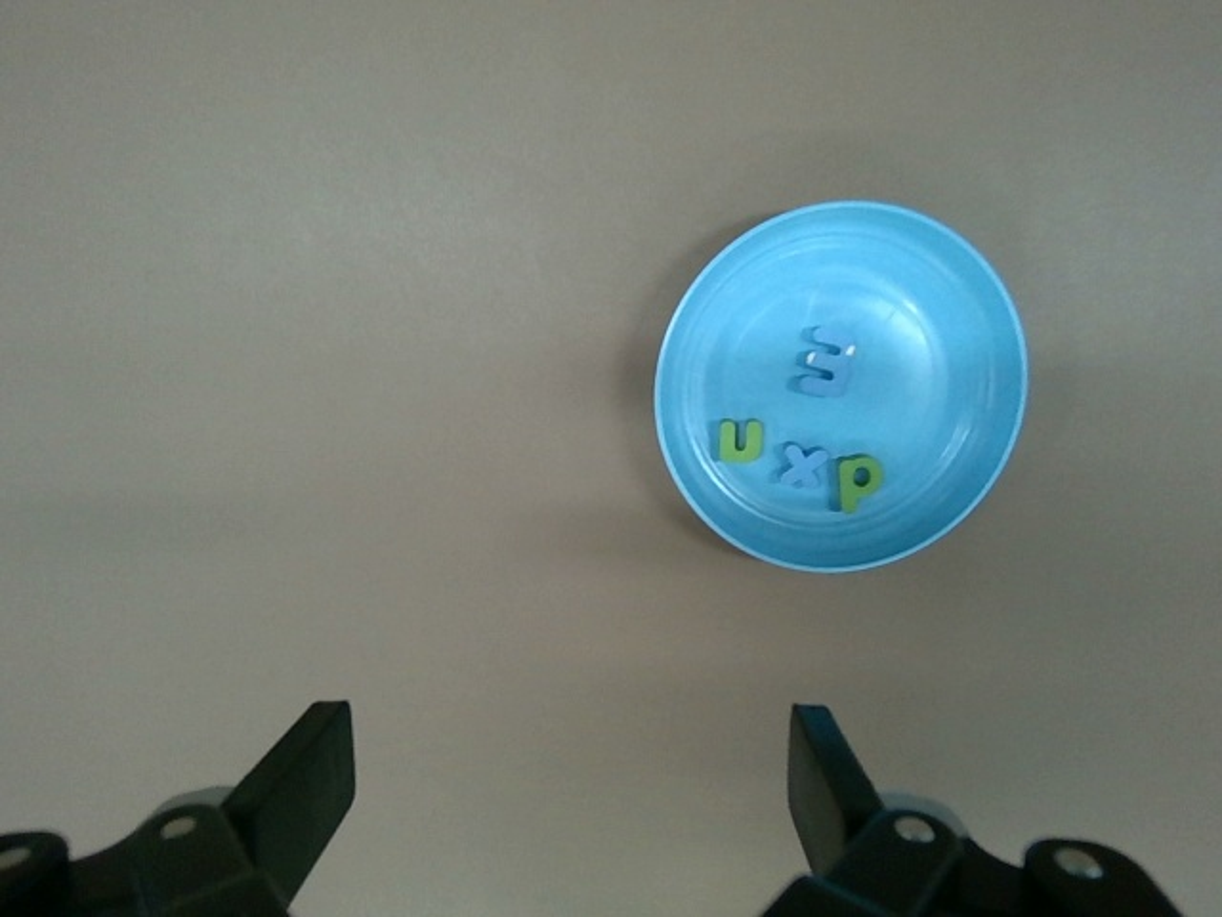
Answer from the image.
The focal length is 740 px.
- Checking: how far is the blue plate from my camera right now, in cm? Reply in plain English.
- The blue plate appears at a camera distance of 41.2 cm.
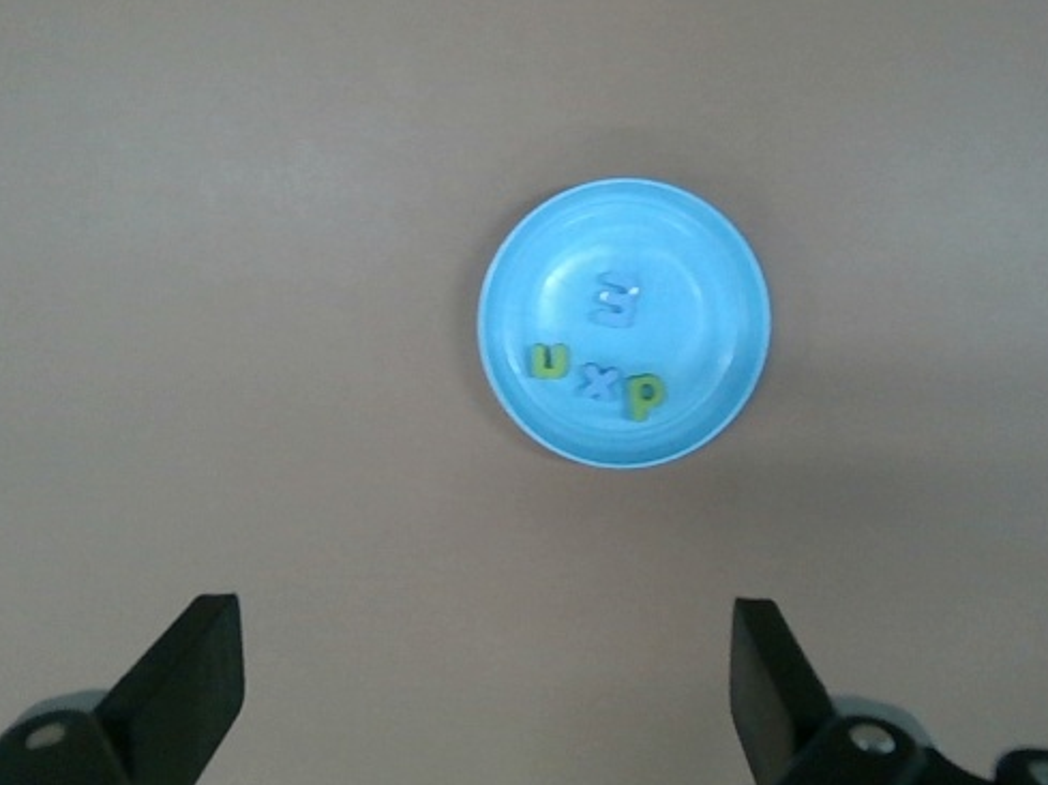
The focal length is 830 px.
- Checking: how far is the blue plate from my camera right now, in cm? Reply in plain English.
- The blue plate appears at a camera distance of 59.0 cm.
